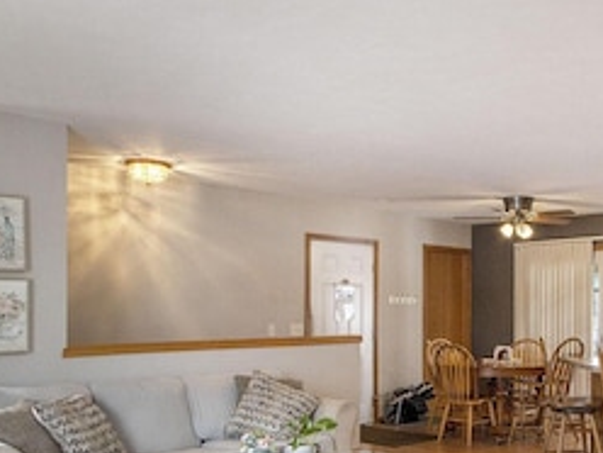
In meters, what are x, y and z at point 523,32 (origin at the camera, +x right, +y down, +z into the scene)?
(0.92, -0.79, 3.19)

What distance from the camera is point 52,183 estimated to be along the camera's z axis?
5.13m

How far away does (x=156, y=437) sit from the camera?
4.78 metres

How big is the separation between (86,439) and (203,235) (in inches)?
123

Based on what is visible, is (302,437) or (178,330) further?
(178,330)

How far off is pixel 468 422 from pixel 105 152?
3.86 m

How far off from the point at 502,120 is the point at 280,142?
5.19ft

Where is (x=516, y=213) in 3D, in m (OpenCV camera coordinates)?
(2.04, -0.14, 7.17)

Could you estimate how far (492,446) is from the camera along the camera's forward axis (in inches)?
268

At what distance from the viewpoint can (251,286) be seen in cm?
746

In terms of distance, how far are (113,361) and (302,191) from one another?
2.91 m

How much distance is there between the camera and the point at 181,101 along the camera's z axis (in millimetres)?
4525

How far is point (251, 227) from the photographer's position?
753 cm

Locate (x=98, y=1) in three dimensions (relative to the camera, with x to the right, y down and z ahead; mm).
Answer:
(-700, -796, 3193)

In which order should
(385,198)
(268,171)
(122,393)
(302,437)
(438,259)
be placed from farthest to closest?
1. (438,259)
2. (385,198)
3. (268,171)
4. (122,393)
5. (302,437)

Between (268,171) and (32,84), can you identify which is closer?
(32,84)

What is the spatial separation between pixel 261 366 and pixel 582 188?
10.7ft

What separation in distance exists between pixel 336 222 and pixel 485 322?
2.49m

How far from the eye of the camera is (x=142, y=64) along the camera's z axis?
12.9 ft

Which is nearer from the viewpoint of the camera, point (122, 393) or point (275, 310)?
point (122, 393)

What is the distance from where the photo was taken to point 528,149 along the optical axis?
17.3 ft

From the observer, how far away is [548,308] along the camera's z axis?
851 cm

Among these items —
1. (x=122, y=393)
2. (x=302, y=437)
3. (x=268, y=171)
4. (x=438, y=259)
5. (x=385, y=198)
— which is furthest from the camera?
(x=438, y=259)
